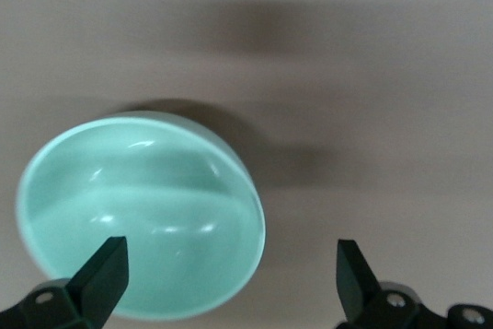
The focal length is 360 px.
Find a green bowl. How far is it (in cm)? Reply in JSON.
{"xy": [149, 178], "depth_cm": 23.5}
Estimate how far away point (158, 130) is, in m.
0.218
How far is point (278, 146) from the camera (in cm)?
23.3
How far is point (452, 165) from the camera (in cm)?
23.6
